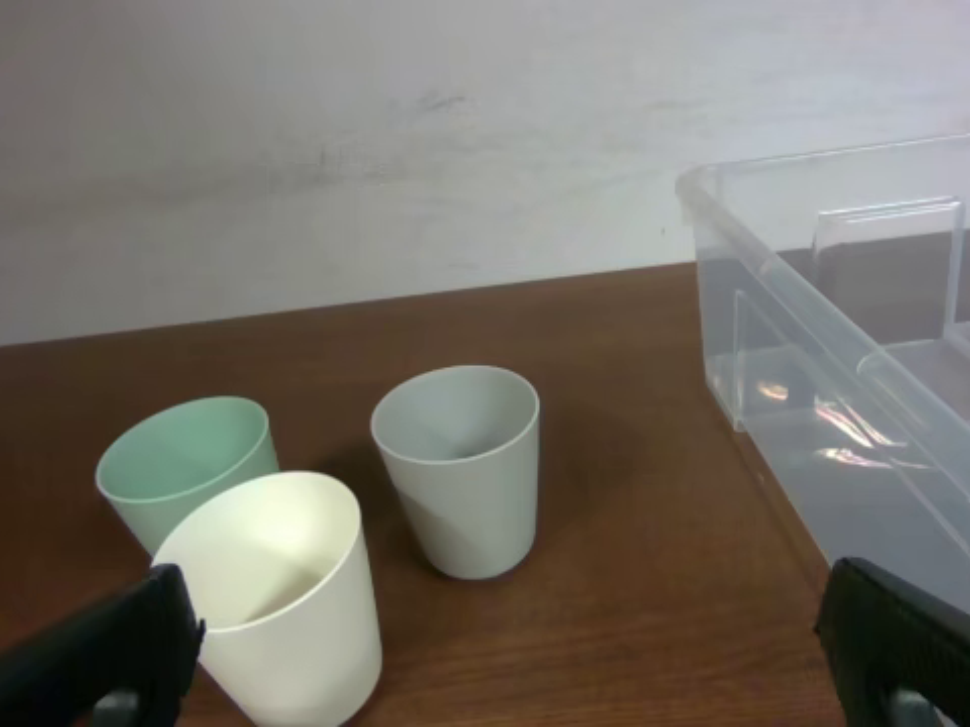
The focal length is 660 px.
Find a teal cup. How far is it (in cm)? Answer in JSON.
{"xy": [197, 451], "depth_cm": 33.7}
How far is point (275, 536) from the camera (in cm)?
27.7
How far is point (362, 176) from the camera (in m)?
0.584
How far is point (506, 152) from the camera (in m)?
0.576
